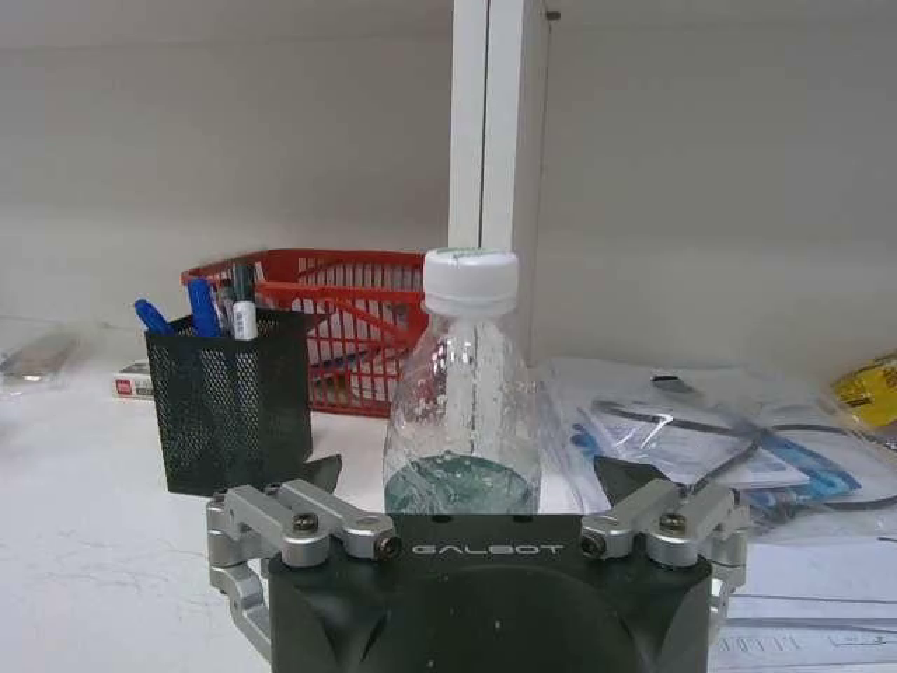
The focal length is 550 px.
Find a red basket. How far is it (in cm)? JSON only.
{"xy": [362, 293], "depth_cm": 41.7}
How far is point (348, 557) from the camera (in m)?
0.126
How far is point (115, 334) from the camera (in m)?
0.676
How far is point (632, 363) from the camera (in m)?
0.569
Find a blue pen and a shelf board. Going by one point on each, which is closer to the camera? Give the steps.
Blue pen: pixel (145, 309), depth ≈ 32.2 cm
Shelf board: pixel (32, 24), depth ≈ 50.9 cm
Compare the depths: 32.2 < 50.9
Closer: blue pen
